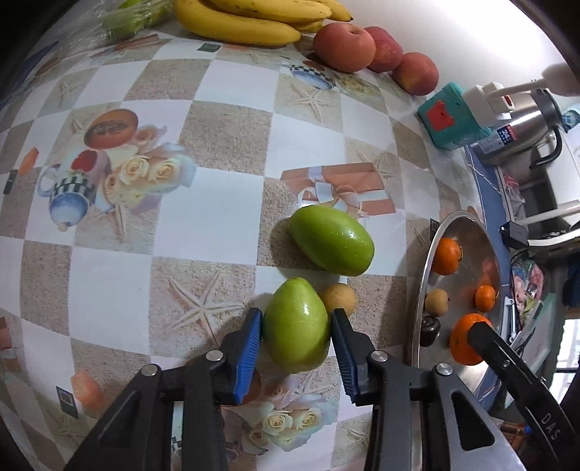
Between the green fruit at (x=295, y=326) and the bench at (x=217, y=203), which is at greater depth?
[A] the green fruit
[B] the bench

B

Which one is deeper in the image, the surface at (x=336, y=148) or the surface at (x=427, y=227)?
[A] the surface at (x=427, y=227)
[B] the surface at (x=336, y=148)

A

Compute the depth of the surface at (x=232, y=269) in camera coordinates.
[A] 24.4 cm
[B] 13.2 cm
[C] 7.2 cm

B

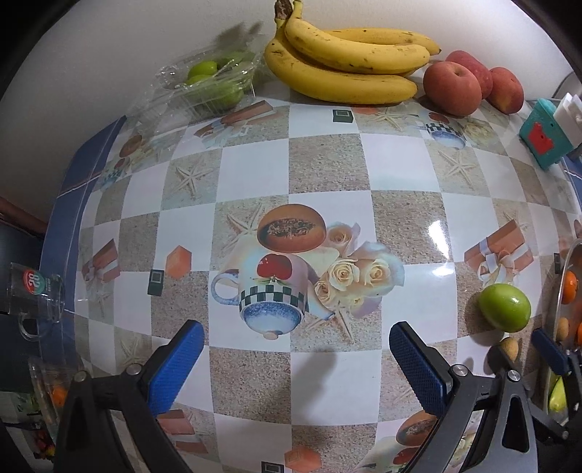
Between the surface at (x=231, y=89) and the surface at (x=407, y=192), which is at greater depth?
[A] the surface at (x=231, y=89)
[B] the surface at (x=407, y=192)

A

Which one is deeper in the image, the surface at (x=255, y=390) or the surface at (x=289, y=134)?
[A] the surface at (x=289, y=134)
[B] the surface at (x=255, y=390)

A

Compute the depth of the surface at (x=382, y=262) in camera coordinates.
[A] 15.6 cm
[B] 28.1 cm

A

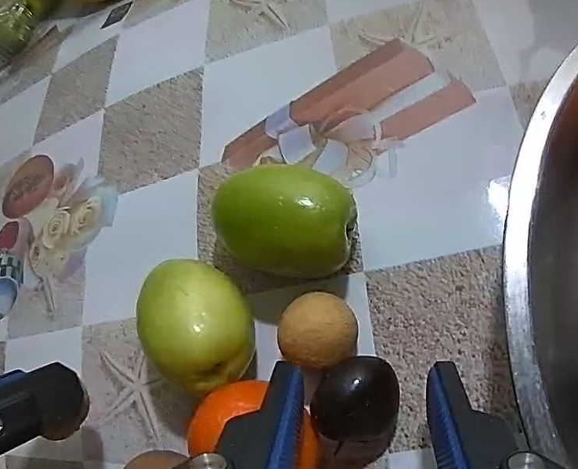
Between the surface at (x=554, y=220) and the surface at (x=194, y=149), which is at greater depth?
[A] the surface at (x=554, y=220)
[B] the surface at (x=194, y=149)

B

Which one is deeper in the image, the surface at (x=163, y=211) or the steel plate at (x=527, y=215)?
[A] the surface at (x=163, y=211)
[B] the steel plate at (x=527, y=215)

A

Compute the depth of the dark round fruit at (x=357, y=398) in camera coordinates.
[A] 6.1 cm
[B] 12.6 cm
[C] 3.0 cm

B

